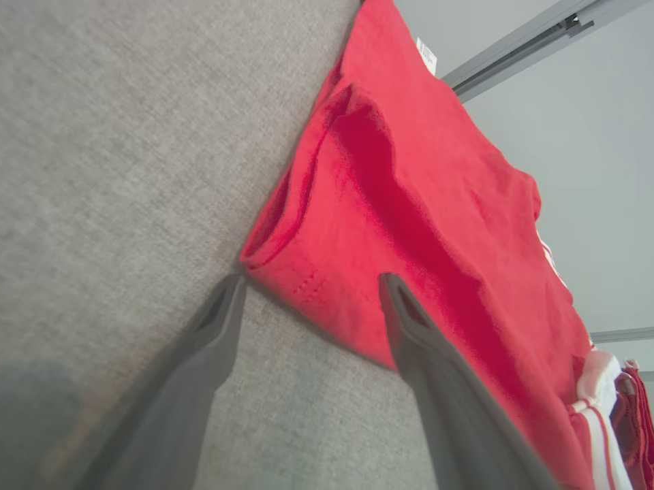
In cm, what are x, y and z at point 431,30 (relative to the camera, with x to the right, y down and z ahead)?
(17.0, -34.9, 53.5)

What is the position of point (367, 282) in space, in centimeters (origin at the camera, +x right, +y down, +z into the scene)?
(1.5, 1.4, 12.7)

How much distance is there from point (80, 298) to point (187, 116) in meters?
0.058

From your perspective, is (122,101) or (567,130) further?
(567,130)

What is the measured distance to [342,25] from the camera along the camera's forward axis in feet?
0.595

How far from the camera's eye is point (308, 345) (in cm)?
10.8

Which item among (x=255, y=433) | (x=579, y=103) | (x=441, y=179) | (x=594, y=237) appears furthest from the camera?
(x=594, y=237)

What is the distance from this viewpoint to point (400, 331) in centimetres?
8.1

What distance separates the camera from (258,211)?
0.349ft

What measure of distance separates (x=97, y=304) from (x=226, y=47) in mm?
95

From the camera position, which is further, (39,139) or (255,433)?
(255,433)

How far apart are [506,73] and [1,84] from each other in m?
0.674

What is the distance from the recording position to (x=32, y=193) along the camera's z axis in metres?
0.068

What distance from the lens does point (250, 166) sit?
0.108 meters

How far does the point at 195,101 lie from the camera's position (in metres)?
0.100

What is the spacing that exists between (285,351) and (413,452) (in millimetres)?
74

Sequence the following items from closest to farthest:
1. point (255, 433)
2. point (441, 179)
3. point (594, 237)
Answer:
1. point (255, 433)
2. point (441, 179)
3. point (594, 237)

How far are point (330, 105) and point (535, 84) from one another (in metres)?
0.602

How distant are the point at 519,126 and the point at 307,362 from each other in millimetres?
688

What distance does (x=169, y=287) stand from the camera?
0.083 m

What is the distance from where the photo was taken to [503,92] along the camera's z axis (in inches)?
23.24

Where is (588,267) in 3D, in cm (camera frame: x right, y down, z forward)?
(66.1, 5.6, 85.7)
